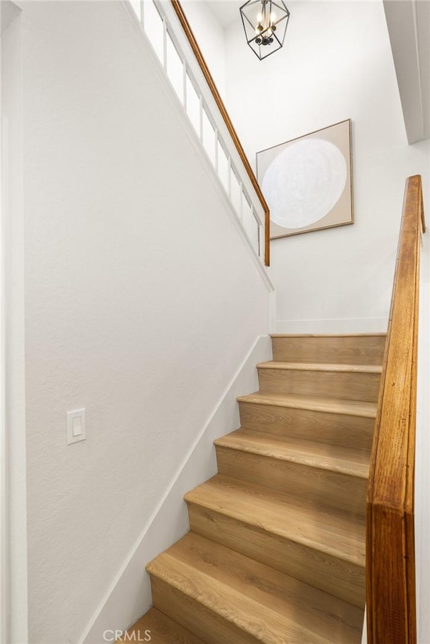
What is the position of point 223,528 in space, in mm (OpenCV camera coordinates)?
(38, 934, 1538)

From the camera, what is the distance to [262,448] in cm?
173

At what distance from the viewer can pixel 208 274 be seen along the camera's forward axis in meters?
1.99

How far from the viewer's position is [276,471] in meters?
1.66

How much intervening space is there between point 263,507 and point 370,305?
6.63 feet

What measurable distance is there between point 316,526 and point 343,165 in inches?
111

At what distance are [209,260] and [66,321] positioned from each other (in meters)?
1.00

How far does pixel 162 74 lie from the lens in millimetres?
1699

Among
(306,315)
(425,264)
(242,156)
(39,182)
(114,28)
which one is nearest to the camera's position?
(39,182)

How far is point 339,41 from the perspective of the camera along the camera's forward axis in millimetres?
3047

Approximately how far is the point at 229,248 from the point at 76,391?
53.2 inches

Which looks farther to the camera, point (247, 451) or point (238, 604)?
point (247, 451)

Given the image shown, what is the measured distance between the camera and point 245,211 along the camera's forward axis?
9.86ft

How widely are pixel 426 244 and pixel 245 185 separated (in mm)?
1327

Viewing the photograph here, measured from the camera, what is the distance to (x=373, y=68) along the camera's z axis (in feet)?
9.46

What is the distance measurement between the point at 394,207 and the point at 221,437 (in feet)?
7.52

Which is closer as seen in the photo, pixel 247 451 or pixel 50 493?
pixel 50 493

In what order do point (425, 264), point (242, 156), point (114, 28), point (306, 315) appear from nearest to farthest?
point (114, 28) < point (425, 264) < point (242, 156) < point (306, 315)

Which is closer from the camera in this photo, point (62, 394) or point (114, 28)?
point (62, 394)

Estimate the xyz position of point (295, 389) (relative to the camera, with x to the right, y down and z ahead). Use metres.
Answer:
(0.51, 0.43, 2.15)

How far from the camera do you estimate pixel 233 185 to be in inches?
124

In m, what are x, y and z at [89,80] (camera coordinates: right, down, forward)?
(-0.50, -0.95, 1.35)

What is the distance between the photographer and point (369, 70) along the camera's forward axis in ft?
9.52
